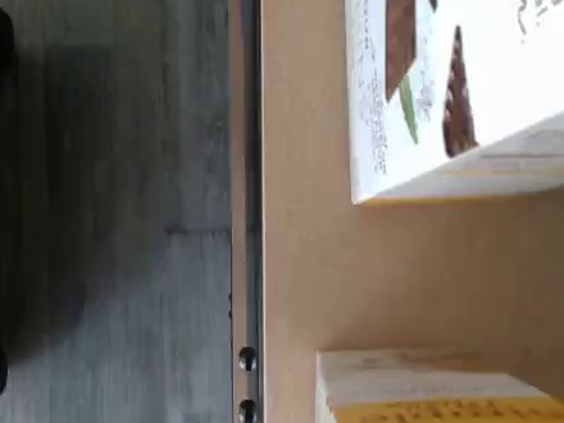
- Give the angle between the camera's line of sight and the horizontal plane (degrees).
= 84
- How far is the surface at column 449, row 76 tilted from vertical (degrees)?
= 0
